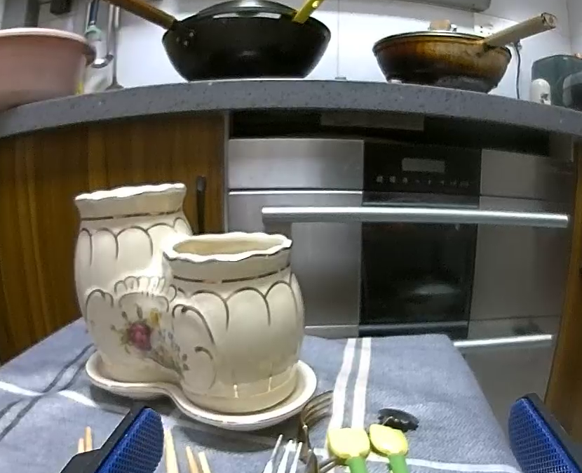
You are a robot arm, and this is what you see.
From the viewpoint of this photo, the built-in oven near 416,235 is 0.65 meters away.
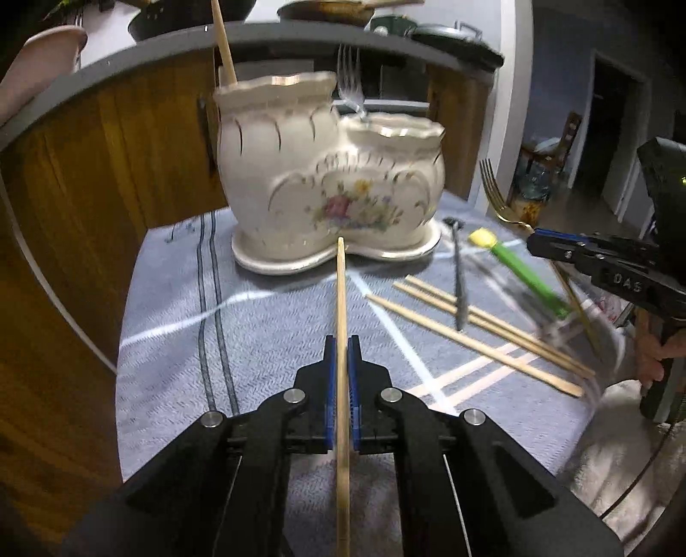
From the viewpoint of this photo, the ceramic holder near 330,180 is 0.16 meters away.
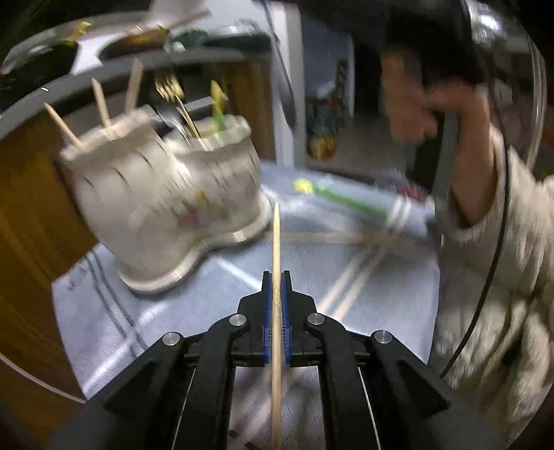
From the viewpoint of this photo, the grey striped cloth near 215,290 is 0.18 meters away.
